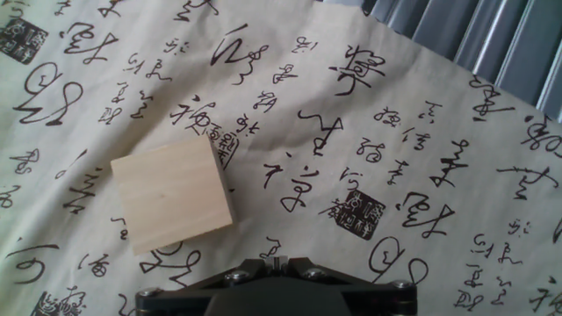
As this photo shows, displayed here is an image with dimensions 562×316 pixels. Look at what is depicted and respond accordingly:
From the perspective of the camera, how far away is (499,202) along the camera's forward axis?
30.7 cm

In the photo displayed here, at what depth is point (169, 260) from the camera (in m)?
0.281

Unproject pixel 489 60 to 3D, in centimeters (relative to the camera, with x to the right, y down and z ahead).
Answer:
(17.0, -7.8, 32.9)

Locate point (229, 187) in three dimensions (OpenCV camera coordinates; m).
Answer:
(-0.040, 0.024, 0.293)

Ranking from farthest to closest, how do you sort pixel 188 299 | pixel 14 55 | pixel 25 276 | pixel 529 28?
pixel 529 28, pixel 14 55, pixel 25 276, pixel 188 299

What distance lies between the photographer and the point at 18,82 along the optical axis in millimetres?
298

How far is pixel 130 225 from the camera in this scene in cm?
23.5

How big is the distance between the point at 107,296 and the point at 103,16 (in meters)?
0.209

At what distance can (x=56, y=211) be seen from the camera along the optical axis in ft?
0.920

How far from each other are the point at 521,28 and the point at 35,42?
391 mm

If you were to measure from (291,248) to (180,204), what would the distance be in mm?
94

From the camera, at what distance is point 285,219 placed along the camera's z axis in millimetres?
293

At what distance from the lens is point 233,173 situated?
295mm

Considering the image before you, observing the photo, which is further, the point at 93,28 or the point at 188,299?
the point at 93,28

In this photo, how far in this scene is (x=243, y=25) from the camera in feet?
1.030

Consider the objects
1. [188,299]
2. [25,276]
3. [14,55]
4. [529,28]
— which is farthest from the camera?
[529,28]

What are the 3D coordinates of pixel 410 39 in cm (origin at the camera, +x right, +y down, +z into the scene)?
(10.1, -9.1, 31.7)

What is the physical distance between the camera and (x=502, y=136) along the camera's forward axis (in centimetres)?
31.4

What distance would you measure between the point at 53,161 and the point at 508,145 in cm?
34.5

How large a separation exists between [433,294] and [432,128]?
125 millimetres

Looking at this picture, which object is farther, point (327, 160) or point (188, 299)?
point (327, 160)

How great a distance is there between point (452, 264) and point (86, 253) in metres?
0.264
